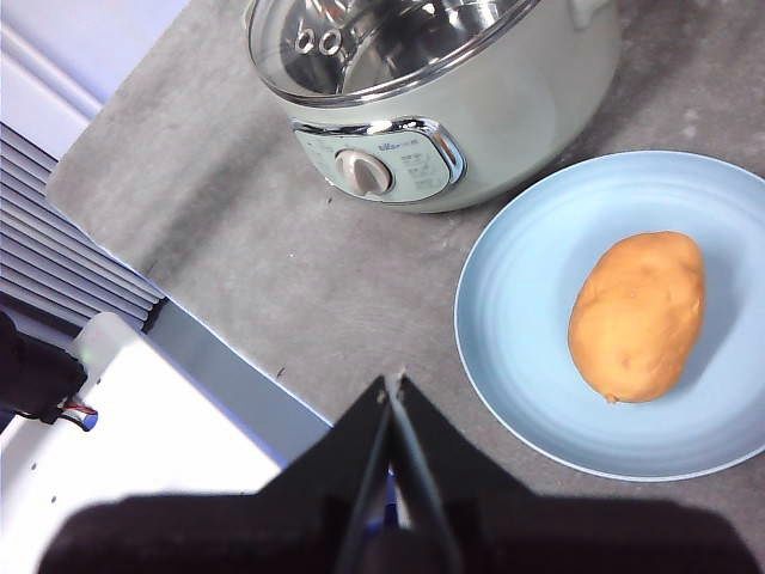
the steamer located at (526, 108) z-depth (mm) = 322
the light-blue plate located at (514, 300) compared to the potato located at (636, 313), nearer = potato
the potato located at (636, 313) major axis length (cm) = 9.2
